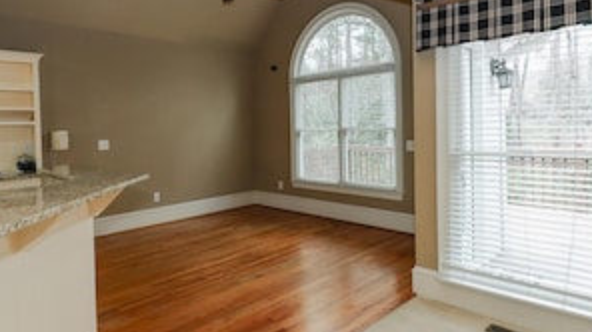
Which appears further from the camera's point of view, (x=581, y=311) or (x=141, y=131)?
(x=141, y=131)

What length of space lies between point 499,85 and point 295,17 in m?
4.08

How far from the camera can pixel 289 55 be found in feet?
20.8

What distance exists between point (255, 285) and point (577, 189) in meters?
2.44

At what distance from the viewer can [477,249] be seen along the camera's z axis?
2917 millimetres

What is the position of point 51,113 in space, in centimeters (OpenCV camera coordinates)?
(-284, -63, 496)

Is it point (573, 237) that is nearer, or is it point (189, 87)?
point (573, 237)

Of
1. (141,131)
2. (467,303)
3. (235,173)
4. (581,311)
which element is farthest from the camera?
(235,173)

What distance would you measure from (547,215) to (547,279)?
1.28 ft

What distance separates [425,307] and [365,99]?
10.5 ft

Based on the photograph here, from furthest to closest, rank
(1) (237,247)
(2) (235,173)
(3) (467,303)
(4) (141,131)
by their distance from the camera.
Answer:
(2) (235,173) → (4) (141,131) → (1) (237,247) → (3) (467,303)

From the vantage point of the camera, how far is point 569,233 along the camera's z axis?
2547 millimetres

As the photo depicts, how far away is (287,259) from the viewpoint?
4284 millimetres

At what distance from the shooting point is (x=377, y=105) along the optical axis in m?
5.51

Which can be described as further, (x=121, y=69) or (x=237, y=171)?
(x=237, y=171)

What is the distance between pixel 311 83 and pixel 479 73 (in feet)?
11.7

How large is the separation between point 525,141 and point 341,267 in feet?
6.66

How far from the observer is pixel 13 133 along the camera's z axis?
456 cm

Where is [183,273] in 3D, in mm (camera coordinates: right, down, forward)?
(-1028, 965, 3957)

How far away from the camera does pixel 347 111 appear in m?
5.84

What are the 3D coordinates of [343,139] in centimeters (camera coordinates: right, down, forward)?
(66, -39, 590)

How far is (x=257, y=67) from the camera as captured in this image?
6909 mm

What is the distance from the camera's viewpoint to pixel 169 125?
6029mm
